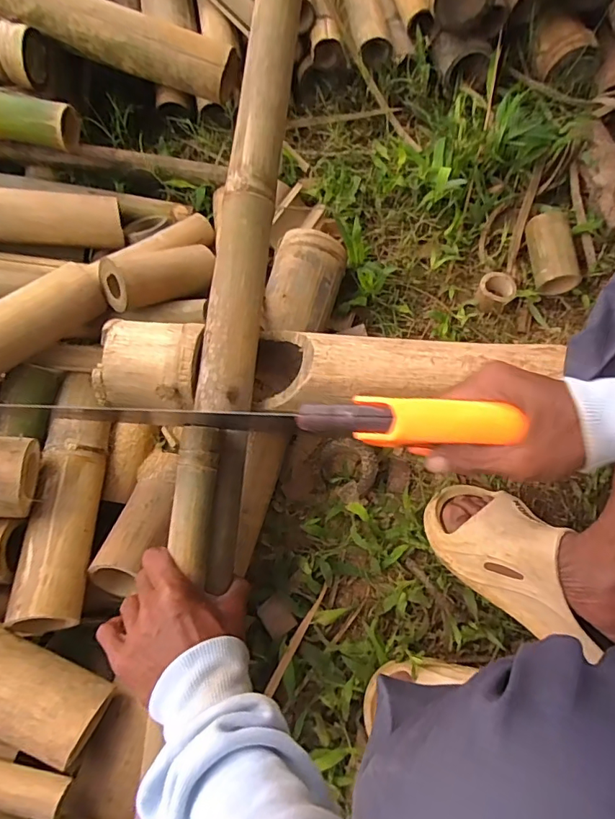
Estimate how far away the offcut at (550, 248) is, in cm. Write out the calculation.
Edges: (542, 212), (561, 294)
Actual span ≈ 11.4 cm
Span in pixels = √((561 - 542)² + (294 - 212)²) = 84 px
Focal length ≈ 480 px
Depth = focal length · actual span / span in pixels = 480 · 11.4 / 84 = 65.1 cm
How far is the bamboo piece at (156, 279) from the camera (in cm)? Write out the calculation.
Edges: (101, 287), (213, 271)
Actual span ≈ 13.1 cm
Span in pixels = √((213 - 101)² + (287 - 271)²) = 113 px
Depth = focal length · actual span / span in pixels = 480 · 13.1 / 113 = 55.6 cm
